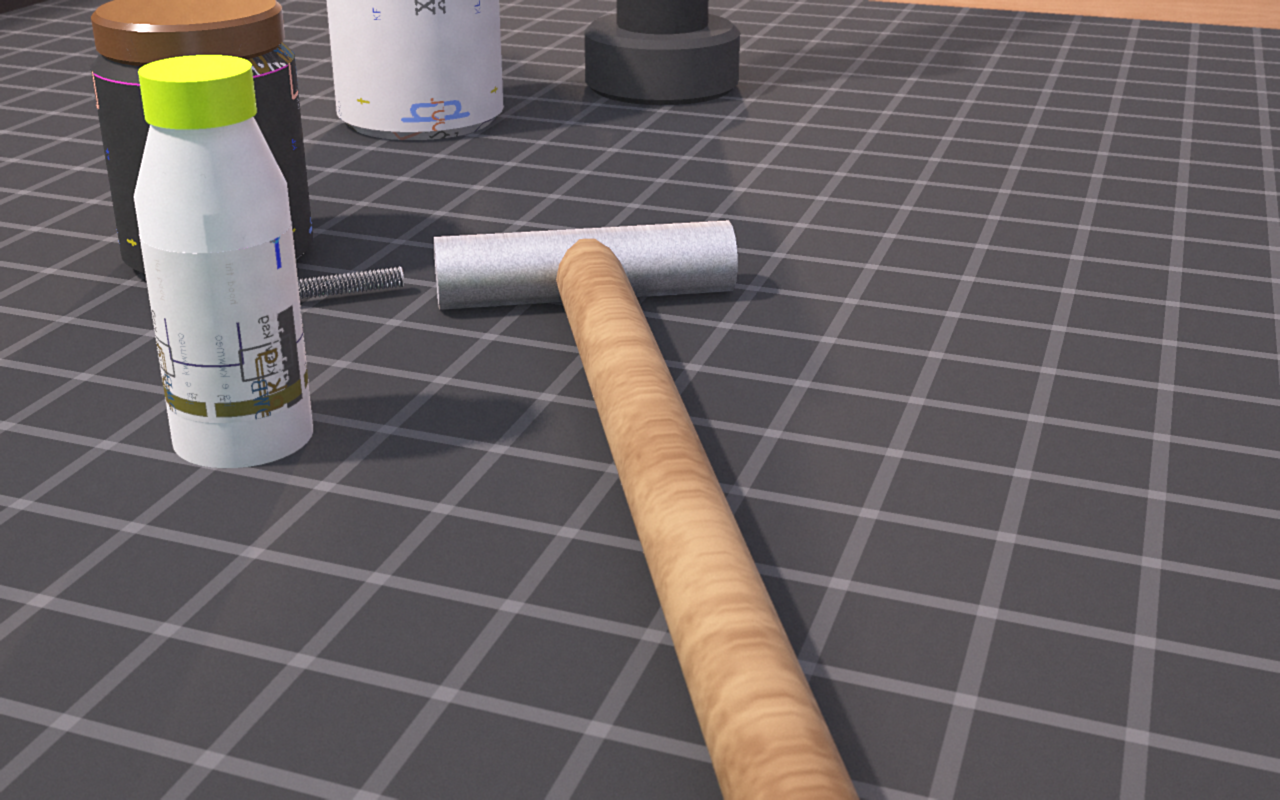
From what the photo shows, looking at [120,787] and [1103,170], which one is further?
[1103,170]

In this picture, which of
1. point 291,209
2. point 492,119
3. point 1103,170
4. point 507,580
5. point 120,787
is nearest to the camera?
point 120,787

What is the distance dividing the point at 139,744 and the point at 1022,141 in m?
0.554

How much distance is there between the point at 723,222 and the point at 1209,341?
0.586 ft

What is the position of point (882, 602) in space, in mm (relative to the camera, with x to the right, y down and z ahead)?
(62, 51, 377)

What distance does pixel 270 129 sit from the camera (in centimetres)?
55.0

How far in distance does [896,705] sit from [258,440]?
206 mm

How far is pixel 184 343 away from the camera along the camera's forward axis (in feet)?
1.386

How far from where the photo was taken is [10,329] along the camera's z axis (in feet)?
1.741

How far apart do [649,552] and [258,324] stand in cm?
13.8

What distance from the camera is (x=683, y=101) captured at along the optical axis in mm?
802

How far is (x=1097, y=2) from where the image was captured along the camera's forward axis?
3.433 meters

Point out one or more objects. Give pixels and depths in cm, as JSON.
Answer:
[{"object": "hammer", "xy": [670, 483], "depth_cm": 38.1}]

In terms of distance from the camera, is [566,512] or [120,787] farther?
[566,512]

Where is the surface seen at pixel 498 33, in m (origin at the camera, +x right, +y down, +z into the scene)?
(-0.072, -0.186, 0.752)

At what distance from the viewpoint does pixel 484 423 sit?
1.527 ft

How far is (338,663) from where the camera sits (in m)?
0.353

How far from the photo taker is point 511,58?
2.950 ft
